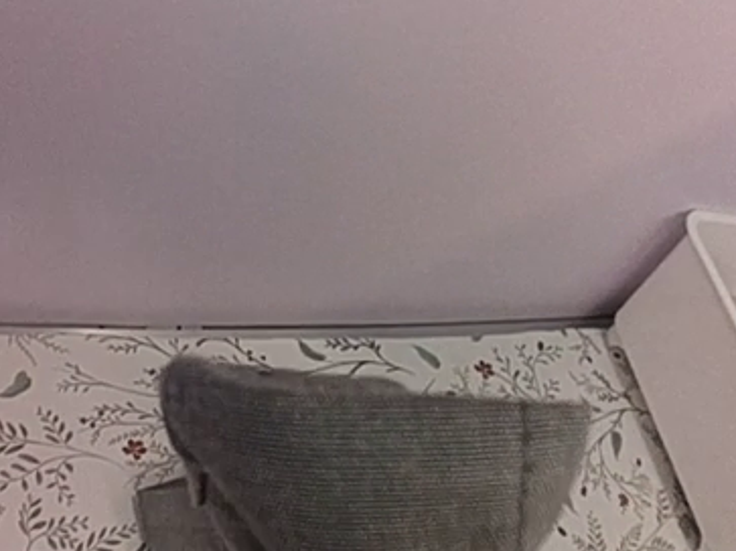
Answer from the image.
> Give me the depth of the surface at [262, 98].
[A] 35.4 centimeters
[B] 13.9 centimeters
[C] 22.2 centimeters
[A] 35.4 centimeters
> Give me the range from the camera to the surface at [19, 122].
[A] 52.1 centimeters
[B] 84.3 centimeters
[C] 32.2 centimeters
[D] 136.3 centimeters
[C] 32.2 centimeters
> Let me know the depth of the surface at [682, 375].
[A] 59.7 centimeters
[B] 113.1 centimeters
[A] 59.7 centimeters
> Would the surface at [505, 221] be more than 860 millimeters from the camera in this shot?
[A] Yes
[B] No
[B] No
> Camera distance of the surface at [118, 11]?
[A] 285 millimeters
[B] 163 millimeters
[A] 285 millimeters
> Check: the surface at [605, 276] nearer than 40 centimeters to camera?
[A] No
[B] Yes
[A] No
